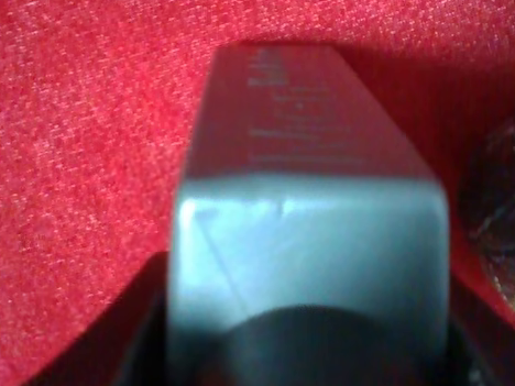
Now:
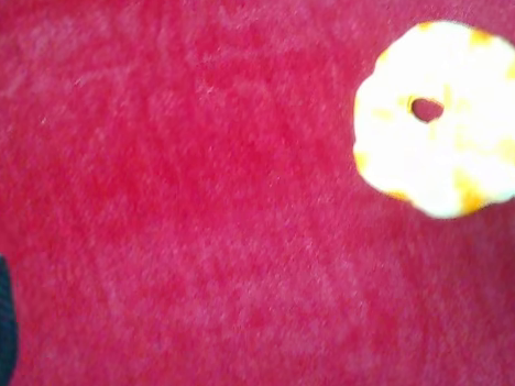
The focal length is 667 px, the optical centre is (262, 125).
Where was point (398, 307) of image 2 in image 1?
out of view
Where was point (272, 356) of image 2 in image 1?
out of view
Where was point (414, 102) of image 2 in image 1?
out of view
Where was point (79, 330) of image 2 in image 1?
out of view
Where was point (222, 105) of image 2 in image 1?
out of view
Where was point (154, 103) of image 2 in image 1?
out of view
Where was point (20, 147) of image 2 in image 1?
out of view
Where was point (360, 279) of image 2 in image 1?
out of view
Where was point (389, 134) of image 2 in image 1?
out of view
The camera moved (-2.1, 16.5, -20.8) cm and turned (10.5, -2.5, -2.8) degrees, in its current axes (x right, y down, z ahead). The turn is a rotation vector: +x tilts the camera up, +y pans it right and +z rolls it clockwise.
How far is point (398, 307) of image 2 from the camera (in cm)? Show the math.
In image 1: out of view, so can't triangulate
Depth by eye ≈ 40.6 cm
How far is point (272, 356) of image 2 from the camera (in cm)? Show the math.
In image 1: out of view, so can't triangulate
Depth by eye ≈ 41.2 cm
